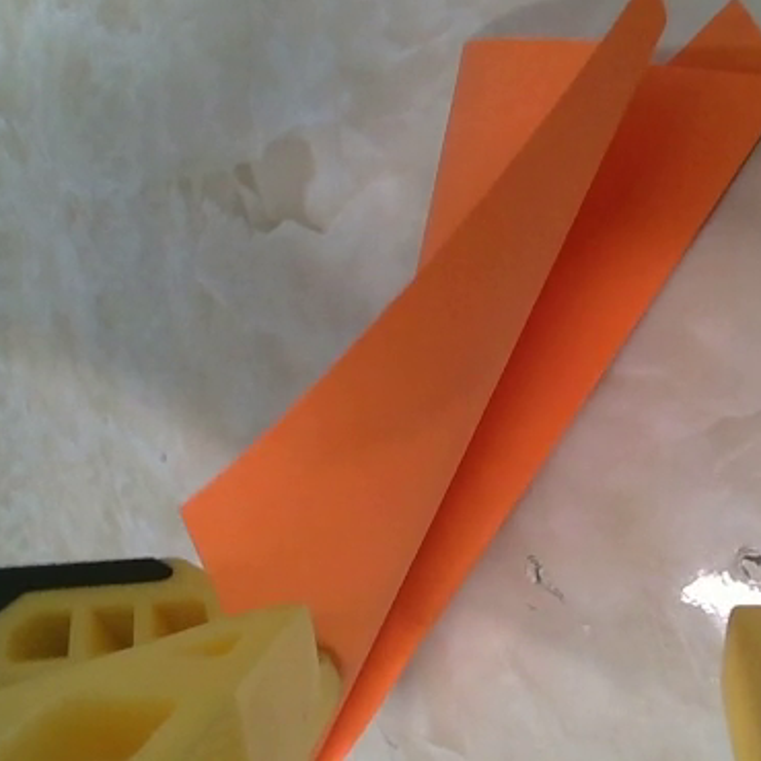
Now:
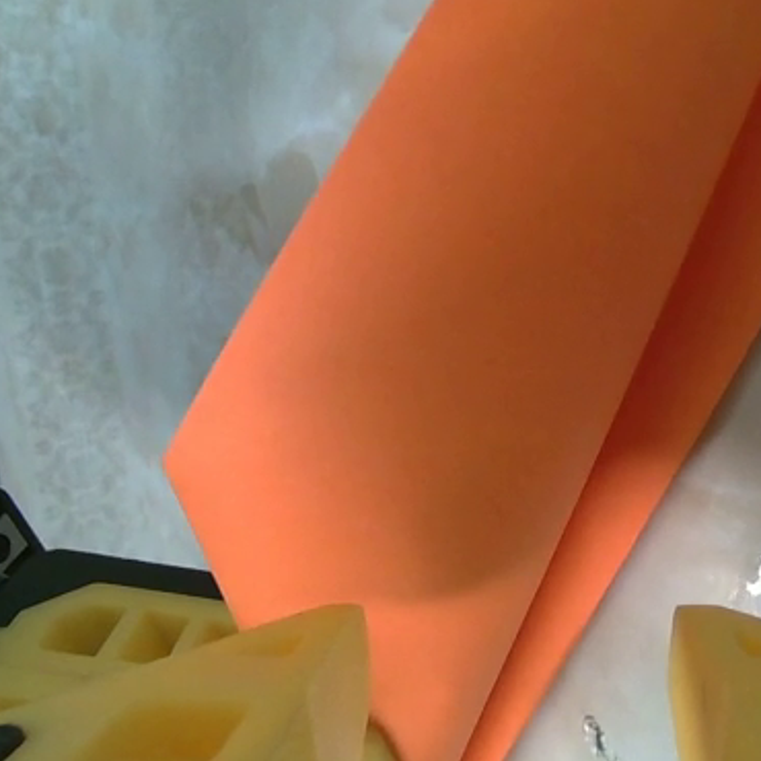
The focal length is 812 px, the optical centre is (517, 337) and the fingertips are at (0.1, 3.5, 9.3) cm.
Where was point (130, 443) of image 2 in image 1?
[83, 399]
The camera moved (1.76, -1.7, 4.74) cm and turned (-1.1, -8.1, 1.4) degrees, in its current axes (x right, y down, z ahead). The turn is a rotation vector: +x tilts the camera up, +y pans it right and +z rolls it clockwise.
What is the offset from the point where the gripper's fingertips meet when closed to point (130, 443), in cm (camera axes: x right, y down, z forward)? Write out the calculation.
Match in image 1: (83, 399)
Lens distortion: small
With the camera's turn undone = (83, 399) rotated by (1.1, 8.1, -1.4) degrees = (223, 389)
Shift in x = 223 - 130 = 93 px
Pixels from centre = 223 - 517 = -294 px
Depth = (focal length * move right - pixels from centre * move ahead) / shift = (812 * 1.76 - (-294) * 4.74) / 93 = (1429.12 - (-1393.56)) / 93 = 2822.68 / 93 = 30.4 cm
Right of the camera ~ -14.6 cm
Down from the camera ~ 4.0 cm
From the fingertips = (right, down, depth) - fingertips = (-14.6, 4.0, 30.4) - (0.1, 3.5, 9.3) = (-14.7, 0.5, 21.1) cm
Between the fingers? no
